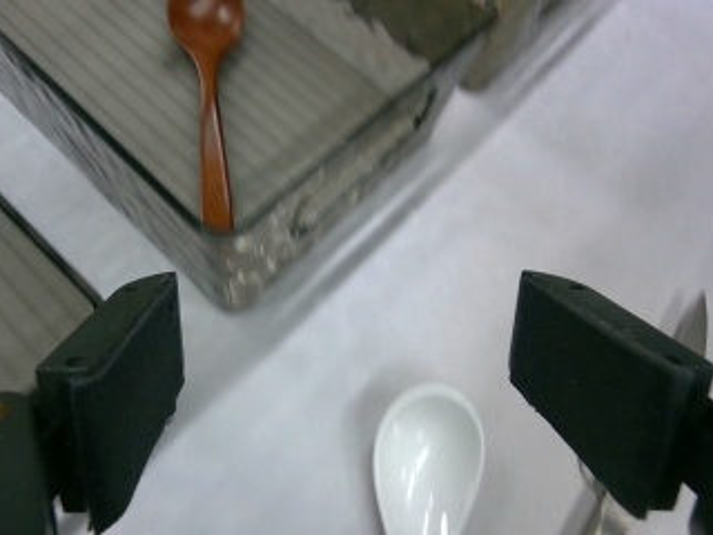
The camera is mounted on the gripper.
How far is the spot at <598, 313> from the brown spoon at <210, 105>? (Unit: meters) Tell me briefly.
=> That's roughly 0.211 metres.
The spot at <275, 402> and the brown spoon at <210, 105>: which is further from the camera? Tell me briefly.
=> The brown spoon at <210, 105> is the farther one.
How far is the spot at <370, 161> beyond the spot at <27, 513> as seen from the camera? (Unit: meters) Tell me briefly.
=> 0.162 metres more distance.
what depth is the spot at <598, 313> at
(Unit: meters) Tell me briefly.
=> 0.082 metres.
Given the spot at <551, 451> and the spot at <604, 157>, return the one closer to the camera. Tell me briefly.
=> It's the spot at <551, 451>.
